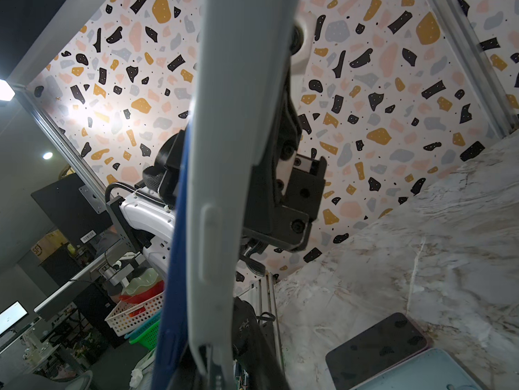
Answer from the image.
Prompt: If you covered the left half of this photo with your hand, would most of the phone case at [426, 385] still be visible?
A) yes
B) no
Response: A

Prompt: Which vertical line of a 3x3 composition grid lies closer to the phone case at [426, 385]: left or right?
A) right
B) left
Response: A

